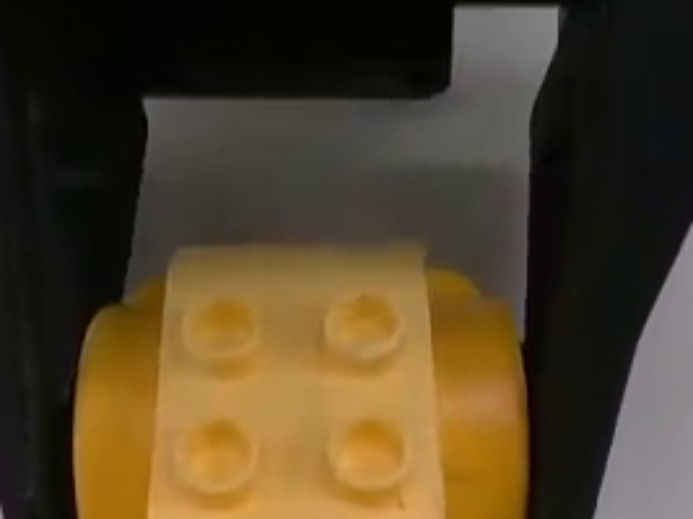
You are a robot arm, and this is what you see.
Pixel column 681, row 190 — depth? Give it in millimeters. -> Depth: 108 mm.
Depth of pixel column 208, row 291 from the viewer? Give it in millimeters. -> Looks like 121 mm.
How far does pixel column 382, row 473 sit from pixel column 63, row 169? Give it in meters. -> Somewhere around 0.054 m.
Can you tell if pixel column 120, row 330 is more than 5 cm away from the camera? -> yep
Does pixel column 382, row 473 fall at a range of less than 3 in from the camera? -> nope
